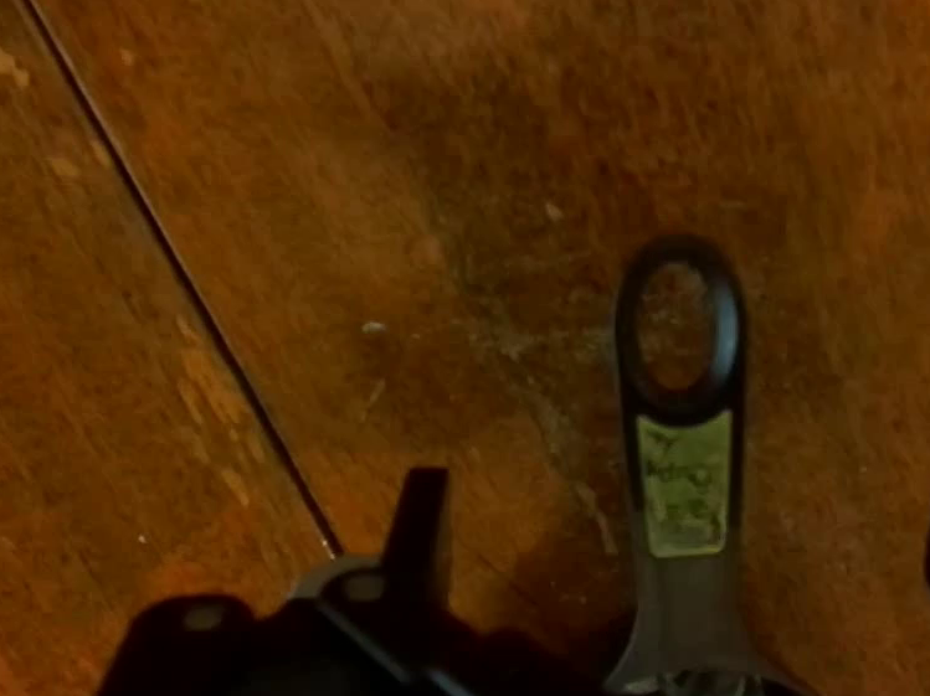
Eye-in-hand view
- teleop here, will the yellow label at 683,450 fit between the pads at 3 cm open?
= yes
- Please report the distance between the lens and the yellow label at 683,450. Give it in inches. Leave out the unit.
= 6.4
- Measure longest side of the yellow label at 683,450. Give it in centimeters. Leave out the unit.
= 2.4
